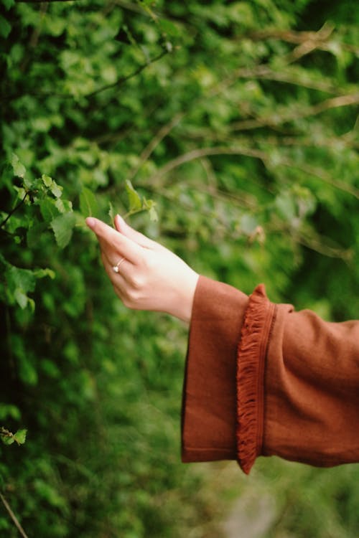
Could you tell me the width of the fabric ruffle trim? Tell me briefly.
Answer:
About 1.3 inches across.
length the fabric ruffle trim please
Tell me briefly.
Answer:
Best guess, 9.0 inches.
From end to end, how long is the ruffled cuff at pixel (x=225, y=374)? Tell me briefly.
Answer:
It's about 8.3 inches long.
I'd like the distance from the camera to the ruffled cuff at pixel (x=225, y=374). Tell me briefly.
Answer:
It's 37.8 inches away.
how far between the ruffled cuff at pixel (x=225, y=374) and the fabric ruffle trim at pixel (x=252, y=377)
Tell me briefly.
Answer:
It comes to 1.6 inches.
